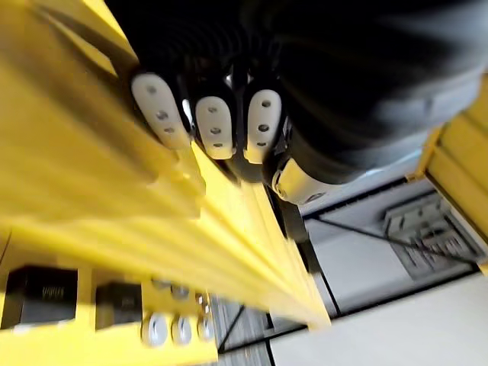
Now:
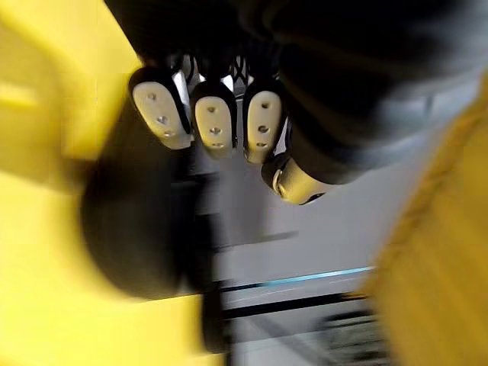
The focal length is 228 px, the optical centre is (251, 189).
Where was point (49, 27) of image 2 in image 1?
out of view
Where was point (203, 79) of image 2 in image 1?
on the gripper
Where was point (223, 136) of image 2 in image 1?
on the gripper
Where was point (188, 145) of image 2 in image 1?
on the gripper
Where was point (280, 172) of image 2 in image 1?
on the gripper
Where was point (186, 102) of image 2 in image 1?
on the gripper
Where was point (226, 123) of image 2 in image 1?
on the gripper
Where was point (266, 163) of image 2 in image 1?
on the gripper
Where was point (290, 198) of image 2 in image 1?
on the gripper
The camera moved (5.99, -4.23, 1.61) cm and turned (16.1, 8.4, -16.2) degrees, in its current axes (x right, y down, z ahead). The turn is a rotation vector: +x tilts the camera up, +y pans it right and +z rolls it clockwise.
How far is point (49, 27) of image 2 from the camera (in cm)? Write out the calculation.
Match in image 1: out of view, so can't triangulate
Depth by eye ≈ 11.1 cm
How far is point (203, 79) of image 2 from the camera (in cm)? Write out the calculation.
Match in image 1: it moves with the camera, so can't triangulate
Depth by eye ≈ 8.5 cm
